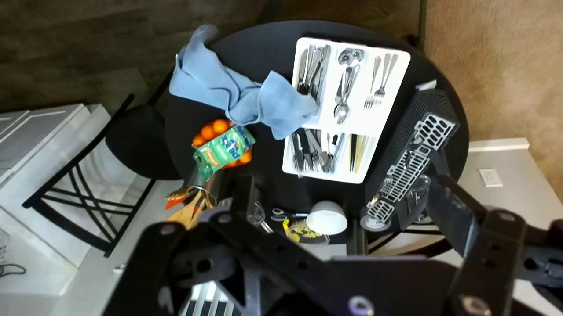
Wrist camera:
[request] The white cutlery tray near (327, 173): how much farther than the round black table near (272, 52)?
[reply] Approx. 248 mm.
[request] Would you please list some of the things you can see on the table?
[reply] There is a blue cloth, a white tray of cutlery, some round orange items, a green packet and a white rounded object that looks like a bowl.
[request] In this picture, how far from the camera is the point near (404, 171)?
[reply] Approx. 960 mm.
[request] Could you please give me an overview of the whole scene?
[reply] The view looks down on a round black table holding a blue cloth, a white cutlery tray and various other items. A black chair stands to the left, and dark gripper parts fill much of the bottom of the photo.
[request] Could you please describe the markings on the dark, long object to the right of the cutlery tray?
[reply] It has a pattern of irregular white or pale outlined shapes against a dark background.
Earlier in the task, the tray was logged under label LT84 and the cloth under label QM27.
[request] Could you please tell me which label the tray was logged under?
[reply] Label LT84.
